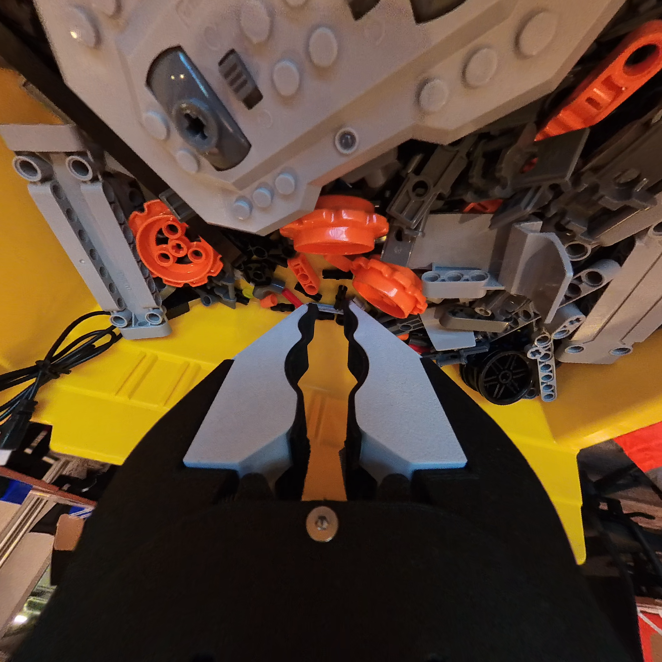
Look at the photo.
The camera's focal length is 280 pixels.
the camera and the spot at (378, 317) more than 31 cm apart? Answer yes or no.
No.
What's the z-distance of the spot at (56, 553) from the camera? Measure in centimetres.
205
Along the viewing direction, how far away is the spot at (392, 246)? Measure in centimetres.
11
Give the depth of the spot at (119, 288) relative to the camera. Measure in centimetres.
13
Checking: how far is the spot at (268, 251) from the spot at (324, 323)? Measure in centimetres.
6
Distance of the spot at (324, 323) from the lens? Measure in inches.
7
